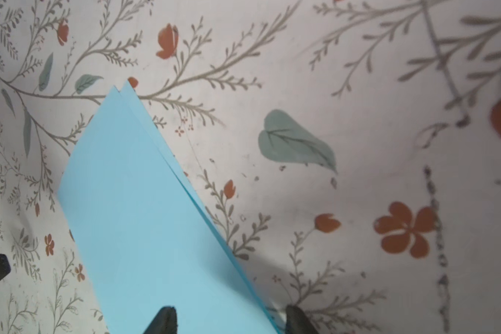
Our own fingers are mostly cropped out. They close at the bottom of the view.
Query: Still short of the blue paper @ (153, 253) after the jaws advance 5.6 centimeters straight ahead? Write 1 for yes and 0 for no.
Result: 0
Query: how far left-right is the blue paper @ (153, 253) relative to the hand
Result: left: 4.2 centimeters
